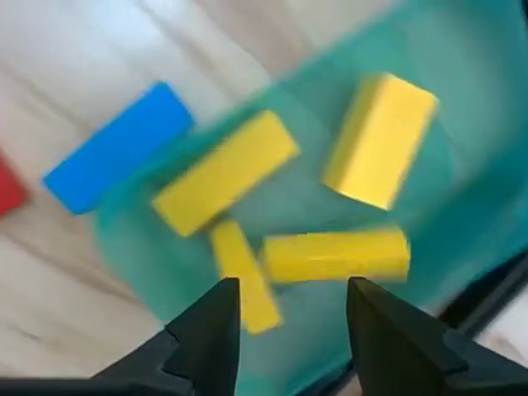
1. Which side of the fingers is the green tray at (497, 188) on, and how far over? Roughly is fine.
12 cm to the right.
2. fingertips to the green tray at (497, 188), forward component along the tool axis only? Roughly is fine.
~12 cm.
